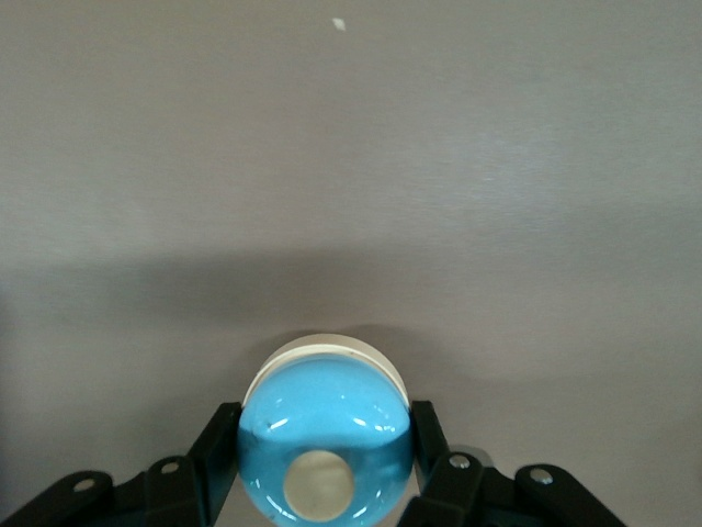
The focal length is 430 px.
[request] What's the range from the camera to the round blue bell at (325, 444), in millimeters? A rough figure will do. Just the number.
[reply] 120
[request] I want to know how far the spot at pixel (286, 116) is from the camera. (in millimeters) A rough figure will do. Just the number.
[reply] 172
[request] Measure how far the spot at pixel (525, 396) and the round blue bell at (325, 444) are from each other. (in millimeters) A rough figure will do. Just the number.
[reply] 99
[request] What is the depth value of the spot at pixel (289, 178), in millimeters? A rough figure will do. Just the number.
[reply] 173
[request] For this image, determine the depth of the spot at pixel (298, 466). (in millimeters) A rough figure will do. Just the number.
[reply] 116
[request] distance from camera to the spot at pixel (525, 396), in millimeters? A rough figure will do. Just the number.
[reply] 177
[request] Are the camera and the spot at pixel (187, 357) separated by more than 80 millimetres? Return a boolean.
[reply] True
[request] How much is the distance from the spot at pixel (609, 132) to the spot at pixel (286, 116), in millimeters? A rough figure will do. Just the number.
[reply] 130
